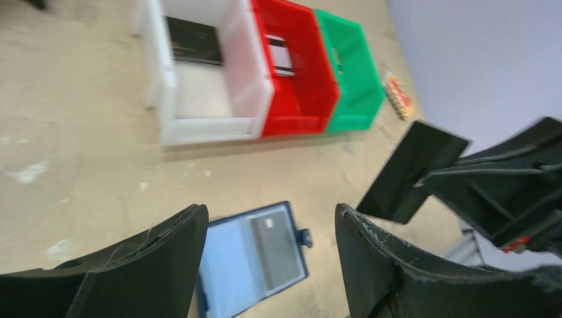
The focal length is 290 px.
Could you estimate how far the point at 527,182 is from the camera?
0.210 m

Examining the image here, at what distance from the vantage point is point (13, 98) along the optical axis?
0.243m

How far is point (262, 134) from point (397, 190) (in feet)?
0.625

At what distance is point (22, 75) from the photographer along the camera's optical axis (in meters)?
0.251

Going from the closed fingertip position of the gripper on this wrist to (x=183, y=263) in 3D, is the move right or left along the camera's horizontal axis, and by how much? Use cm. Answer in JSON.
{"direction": "left", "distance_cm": 3.2}

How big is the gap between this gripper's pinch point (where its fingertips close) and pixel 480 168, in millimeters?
163

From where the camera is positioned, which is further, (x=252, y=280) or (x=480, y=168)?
(x=252, y=280)

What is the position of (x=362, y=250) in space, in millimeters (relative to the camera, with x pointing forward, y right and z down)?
(98, 27, 30)

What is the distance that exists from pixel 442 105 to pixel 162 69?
0.693 metres

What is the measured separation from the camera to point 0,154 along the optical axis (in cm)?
22.9

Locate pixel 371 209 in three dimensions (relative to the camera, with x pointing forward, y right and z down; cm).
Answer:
(22.3, 6.8, 3.8)

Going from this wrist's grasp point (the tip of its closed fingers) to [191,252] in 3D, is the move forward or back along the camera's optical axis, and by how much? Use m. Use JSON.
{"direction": "back", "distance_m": 0.027}

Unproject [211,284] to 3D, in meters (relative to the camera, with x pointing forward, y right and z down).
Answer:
(0.282, -0.074, 0.122)

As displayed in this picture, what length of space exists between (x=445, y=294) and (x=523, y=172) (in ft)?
0.685

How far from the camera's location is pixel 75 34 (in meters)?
0.287

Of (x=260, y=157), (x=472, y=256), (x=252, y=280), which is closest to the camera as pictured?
(x=252, y=280)

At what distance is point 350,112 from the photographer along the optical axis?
20.43 inches

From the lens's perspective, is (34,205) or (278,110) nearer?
(34,205)

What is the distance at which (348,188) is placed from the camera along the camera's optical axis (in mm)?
481

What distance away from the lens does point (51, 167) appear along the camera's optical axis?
0.246m

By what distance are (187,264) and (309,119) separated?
1.014 ft

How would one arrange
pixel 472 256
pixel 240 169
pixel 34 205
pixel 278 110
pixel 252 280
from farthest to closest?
pixel 472 256, pixel 278 110, pixel 240 169, pixel 252 280, pixel 34 205

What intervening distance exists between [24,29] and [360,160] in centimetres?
47.7

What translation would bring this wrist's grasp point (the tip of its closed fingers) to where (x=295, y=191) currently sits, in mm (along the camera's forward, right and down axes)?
(260, 23, 18)

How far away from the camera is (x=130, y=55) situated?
0.316 meters

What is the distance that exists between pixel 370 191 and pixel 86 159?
0.841 ft

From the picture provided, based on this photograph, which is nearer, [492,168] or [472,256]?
[492,168]
